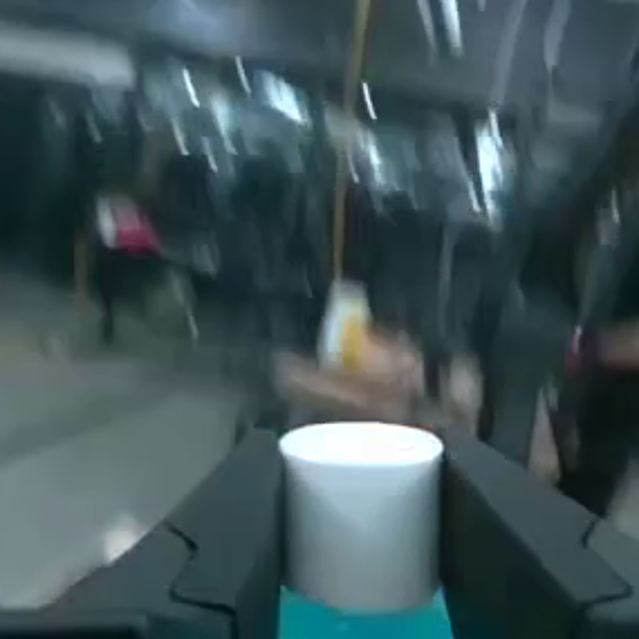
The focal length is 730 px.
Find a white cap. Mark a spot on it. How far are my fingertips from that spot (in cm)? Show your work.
Where the fingertips would meet: at (361, 459), depth ≈ 11.0 cm
White cap: at (359, 510), depth ≈ 9.1 cm
Ahead = object depth − fingertip depth = 9.1 − 11.0 = -1.9 cm
Right of the fingertips ≈ -0.2 cm
Down from the fingertips ≈ 0.3 cm
Total distance = √(ahead² + right² + down²) = √((-1.9)² + (-0.2)² + 0.3²) = 1.9 cm
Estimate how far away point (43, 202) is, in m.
5.188
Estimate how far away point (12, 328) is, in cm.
486.1
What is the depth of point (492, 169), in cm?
434.0
